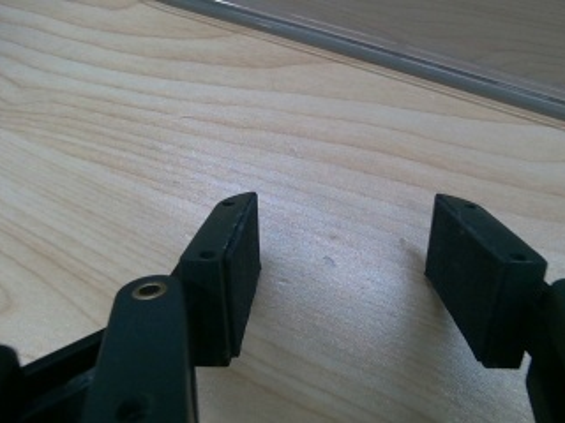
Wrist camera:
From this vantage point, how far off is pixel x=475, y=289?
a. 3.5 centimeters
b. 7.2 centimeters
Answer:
b
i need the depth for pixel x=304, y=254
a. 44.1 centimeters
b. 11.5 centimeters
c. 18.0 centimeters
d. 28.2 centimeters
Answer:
b
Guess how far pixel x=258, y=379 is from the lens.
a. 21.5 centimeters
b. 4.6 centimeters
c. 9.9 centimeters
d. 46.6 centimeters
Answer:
c
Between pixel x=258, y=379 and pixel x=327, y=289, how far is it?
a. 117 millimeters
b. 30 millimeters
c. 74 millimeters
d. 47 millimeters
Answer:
b
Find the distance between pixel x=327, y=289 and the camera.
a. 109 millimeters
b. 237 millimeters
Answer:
a
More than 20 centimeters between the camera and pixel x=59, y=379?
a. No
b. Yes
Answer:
a
